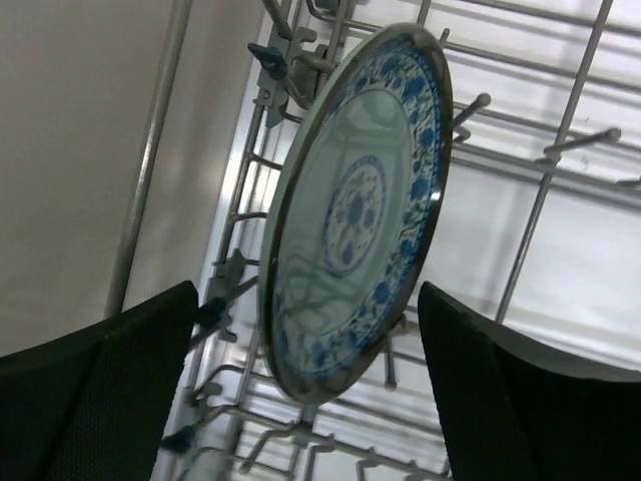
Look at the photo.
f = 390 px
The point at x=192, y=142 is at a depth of 247 mm.
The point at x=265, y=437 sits 247 mm from the camera.
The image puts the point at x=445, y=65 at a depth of 166 mm.
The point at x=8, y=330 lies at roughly 268 mm from the camera.
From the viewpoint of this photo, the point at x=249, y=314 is 249 mm away.
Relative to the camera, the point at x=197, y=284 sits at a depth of 256 mm.
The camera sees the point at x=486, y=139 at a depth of 230 mm.
